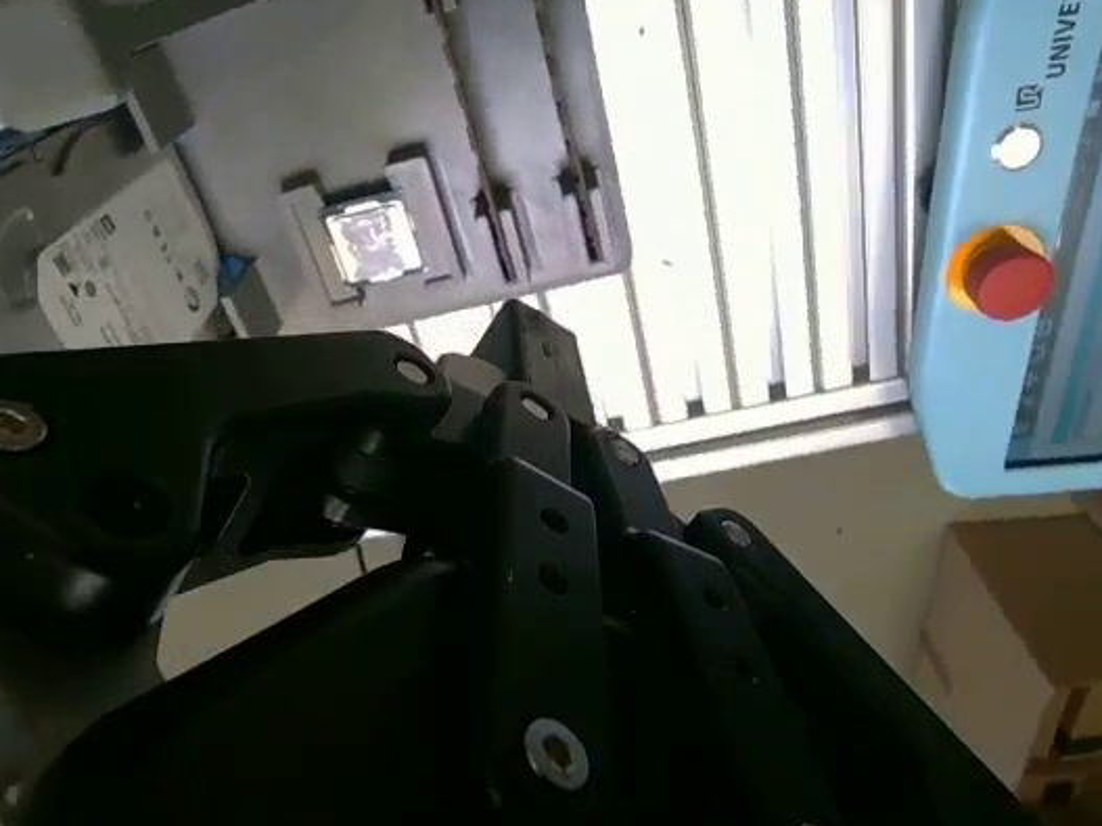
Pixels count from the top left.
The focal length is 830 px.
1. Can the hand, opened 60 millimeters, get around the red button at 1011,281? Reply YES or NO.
YES
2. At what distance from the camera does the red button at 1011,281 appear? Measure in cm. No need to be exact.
31 centimeters
